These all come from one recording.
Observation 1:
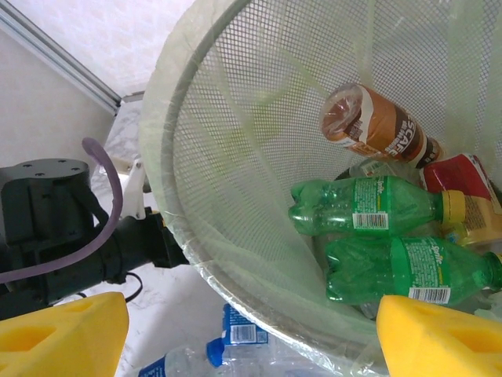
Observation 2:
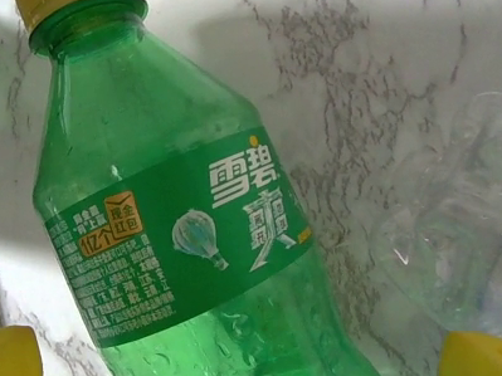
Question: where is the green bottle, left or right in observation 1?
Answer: right

